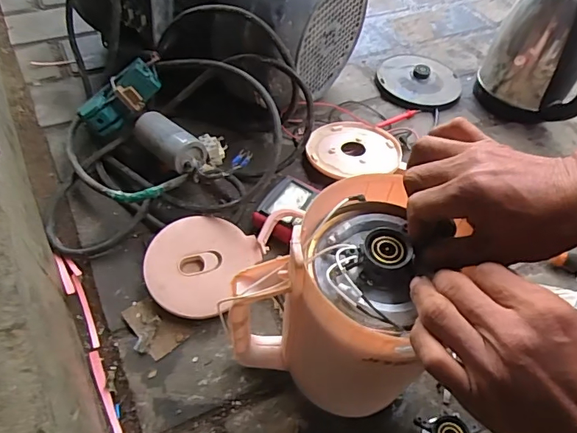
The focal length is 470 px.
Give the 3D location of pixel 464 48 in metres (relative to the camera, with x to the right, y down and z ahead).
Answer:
(0.362, -0.344, 0.960)

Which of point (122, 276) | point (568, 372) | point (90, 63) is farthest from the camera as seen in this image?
point (90, 63)

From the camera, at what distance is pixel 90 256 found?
581mm

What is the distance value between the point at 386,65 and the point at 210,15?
386mm

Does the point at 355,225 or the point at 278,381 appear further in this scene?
the point at 278,381

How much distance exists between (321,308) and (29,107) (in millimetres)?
670

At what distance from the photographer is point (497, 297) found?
0.283m

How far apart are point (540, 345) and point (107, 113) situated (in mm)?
593

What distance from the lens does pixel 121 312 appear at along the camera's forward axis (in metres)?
0.535

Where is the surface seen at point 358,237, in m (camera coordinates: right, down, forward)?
(0.058, 0.018, 0.391)

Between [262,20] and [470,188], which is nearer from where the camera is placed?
[470,188]

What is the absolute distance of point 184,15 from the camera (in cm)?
62.8

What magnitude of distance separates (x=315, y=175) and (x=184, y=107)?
245 mm

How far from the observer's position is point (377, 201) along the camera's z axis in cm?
40.9

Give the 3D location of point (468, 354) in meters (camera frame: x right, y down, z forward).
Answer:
(0.103, 0.079, 0.268)

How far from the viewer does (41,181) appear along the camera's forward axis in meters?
0.661

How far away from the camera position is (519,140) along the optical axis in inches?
30.89

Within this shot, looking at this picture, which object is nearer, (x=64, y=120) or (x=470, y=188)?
(x=470, y=188)

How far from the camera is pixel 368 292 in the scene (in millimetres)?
362

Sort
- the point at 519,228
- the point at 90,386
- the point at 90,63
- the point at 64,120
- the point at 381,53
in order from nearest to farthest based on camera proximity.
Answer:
the point at 519,228
the point at 90,386
the point at 64,120
the point at 90,63
the point at 381,53

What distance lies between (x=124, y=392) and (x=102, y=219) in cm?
24.0

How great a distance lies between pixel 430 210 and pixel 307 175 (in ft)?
1.241

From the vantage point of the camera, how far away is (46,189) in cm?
65.2
